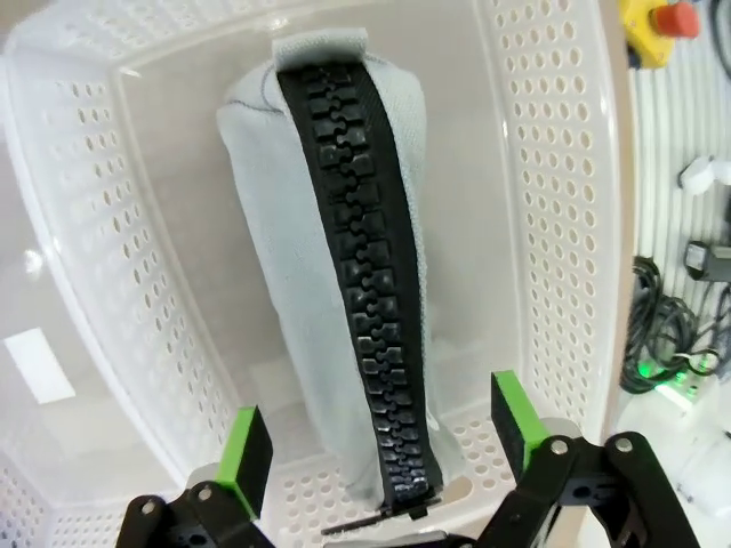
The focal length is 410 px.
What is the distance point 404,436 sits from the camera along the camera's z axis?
0.137 meters

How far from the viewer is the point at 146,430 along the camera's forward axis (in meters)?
0.144

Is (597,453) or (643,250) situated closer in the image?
(597,453)

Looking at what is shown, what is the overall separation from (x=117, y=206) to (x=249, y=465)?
0.119 meters

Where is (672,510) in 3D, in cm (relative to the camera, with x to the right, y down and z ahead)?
(6.7, 5.1, 6.3)

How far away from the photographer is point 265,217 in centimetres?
17.4

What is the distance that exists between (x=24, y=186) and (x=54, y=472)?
25.0 centimetres

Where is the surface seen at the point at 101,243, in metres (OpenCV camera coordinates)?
(-0.102, -0.014, 0.136)

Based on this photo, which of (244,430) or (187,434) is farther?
(187,434)

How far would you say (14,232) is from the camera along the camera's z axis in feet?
0.539

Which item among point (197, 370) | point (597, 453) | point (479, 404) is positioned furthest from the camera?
point (479, 404)

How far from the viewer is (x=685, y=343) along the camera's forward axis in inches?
18.08

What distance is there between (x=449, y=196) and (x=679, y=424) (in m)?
0.512

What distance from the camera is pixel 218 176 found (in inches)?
7.21

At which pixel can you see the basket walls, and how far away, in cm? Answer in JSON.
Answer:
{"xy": [549, 171], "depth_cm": 18.3}

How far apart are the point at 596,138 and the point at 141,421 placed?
21.8cm

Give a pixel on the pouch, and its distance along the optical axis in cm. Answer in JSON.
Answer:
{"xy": [275, 284], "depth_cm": 19.4}

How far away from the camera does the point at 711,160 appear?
14.65 inches

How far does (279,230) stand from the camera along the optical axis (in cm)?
17.6
